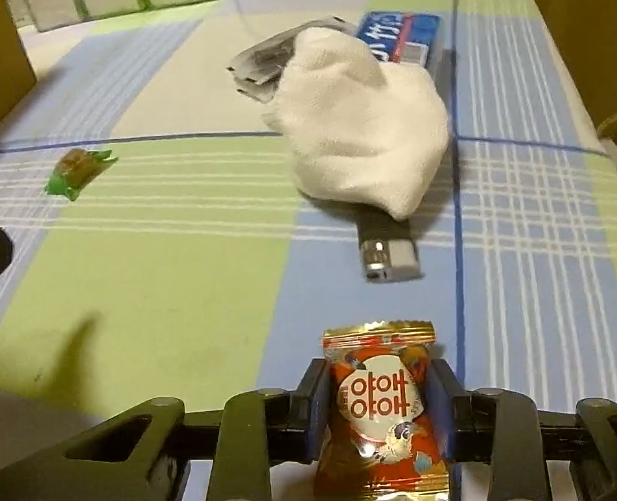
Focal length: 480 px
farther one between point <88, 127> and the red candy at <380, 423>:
point <88, 127>
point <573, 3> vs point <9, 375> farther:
point <573, 3>
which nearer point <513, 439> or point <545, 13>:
point <513, 439>
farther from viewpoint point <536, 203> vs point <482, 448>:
point <536, 203>
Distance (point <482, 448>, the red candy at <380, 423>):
3.9 centimetres
